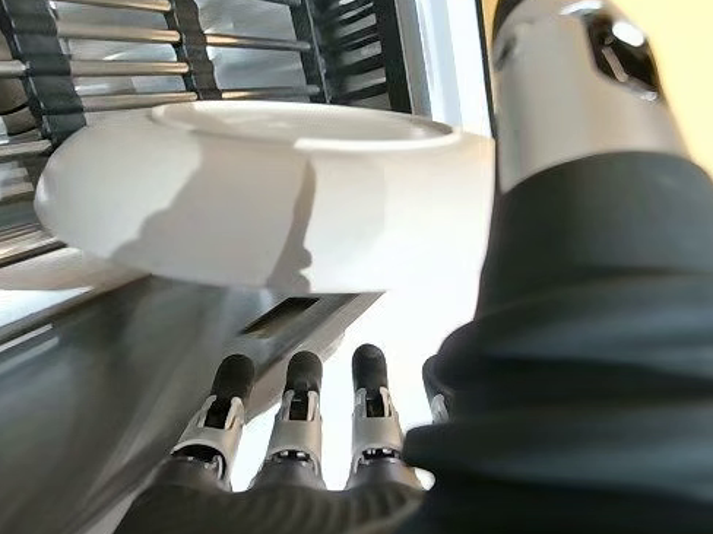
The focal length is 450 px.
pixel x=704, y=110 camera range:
0.35 m.
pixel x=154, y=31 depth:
0.22 m.
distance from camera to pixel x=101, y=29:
0.20 m.
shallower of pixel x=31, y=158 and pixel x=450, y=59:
Pixel x=31, y=158.
